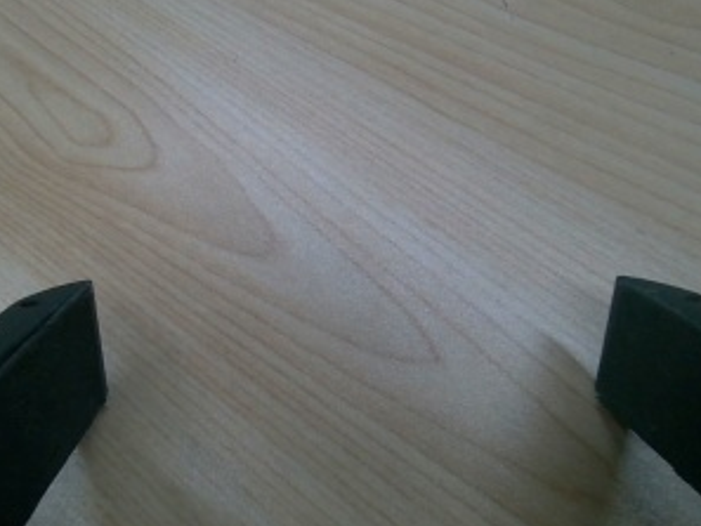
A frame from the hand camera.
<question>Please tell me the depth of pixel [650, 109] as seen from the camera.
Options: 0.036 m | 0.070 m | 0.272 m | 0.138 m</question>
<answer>0.138 m</answer>
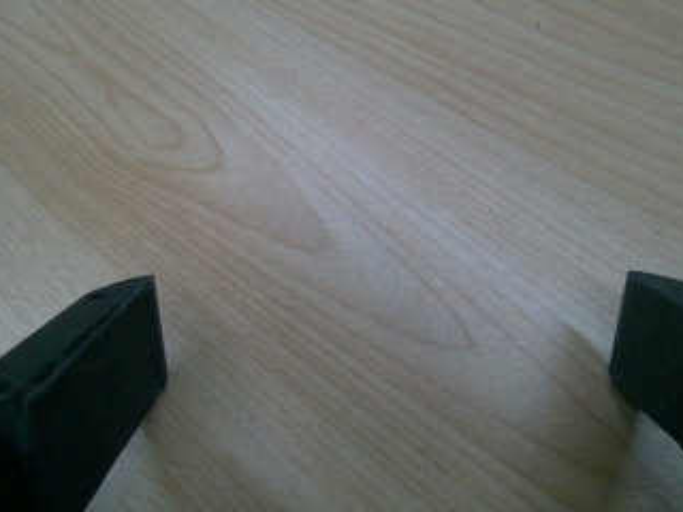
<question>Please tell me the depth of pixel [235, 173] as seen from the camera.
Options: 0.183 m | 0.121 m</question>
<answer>0.121 m</answer>
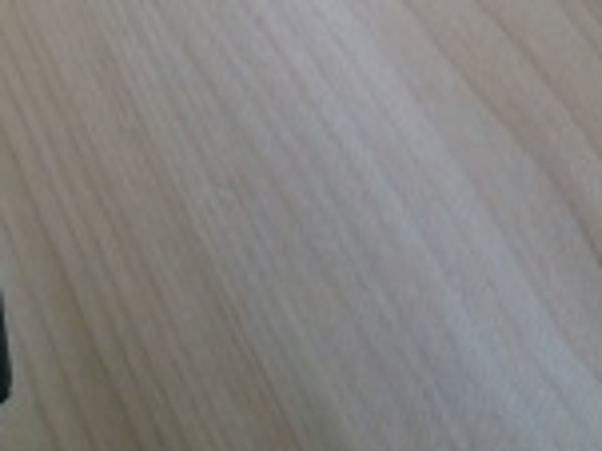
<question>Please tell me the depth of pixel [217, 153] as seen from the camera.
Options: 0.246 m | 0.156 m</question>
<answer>0.156 m</answer>
